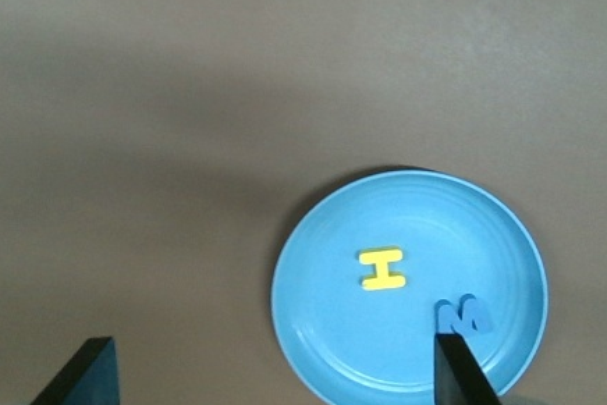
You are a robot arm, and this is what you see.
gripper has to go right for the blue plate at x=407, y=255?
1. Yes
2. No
1
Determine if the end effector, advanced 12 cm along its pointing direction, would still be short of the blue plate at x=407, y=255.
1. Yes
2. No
1
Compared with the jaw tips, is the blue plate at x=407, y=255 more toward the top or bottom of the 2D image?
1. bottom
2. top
2
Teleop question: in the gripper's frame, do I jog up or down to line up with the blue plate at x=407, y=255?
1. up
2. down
2
